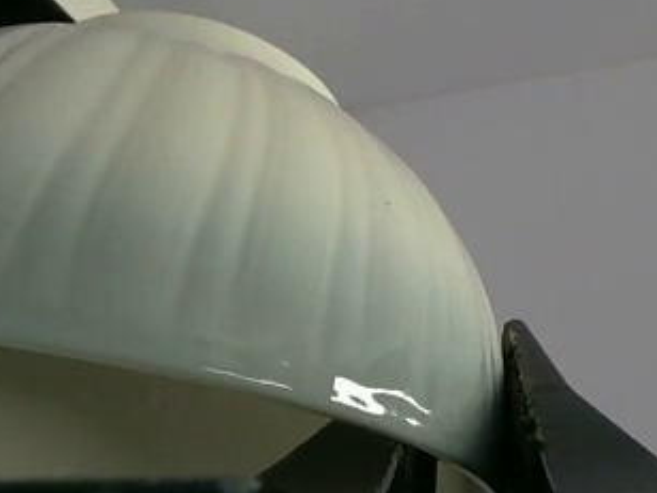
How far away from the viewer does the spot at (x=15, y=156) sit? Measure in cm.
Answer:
8.7 centimetres
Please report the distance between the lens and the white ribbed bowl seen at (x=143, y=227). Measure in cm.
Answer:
8.5 centimetres
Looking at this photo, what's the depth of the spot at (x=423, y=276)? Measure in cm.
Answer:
10.2 centimetres
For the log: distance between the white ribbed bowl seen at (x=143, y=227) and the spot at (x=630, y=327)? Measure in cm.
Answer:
36.6 centimetres
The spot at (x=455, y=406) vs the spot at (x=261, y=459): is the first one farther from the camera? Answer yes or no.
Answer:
No
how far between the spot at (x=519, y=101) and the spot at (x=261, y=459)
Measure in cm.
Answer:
34.1 centimetres
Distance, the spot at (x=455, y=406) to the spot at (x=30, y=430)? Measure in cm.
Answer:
10.0 centimetres
